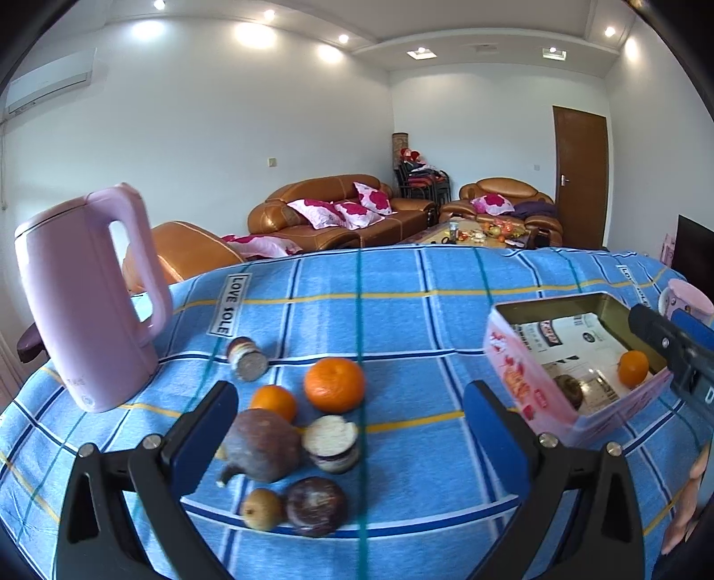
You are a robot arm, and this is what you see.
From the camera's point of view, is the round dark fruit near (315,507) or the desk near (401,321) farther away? The desk.
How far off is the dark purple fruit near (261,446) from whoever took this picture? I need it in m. 0.132 m.
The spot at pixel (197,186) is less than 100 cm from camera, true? Nope.
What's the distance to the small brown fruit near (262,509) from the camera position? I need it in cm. 11.3 cm.
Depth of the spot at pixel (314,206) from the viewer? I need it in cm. 215.6 cm.
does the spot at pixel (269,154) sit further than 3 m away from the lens Nope.
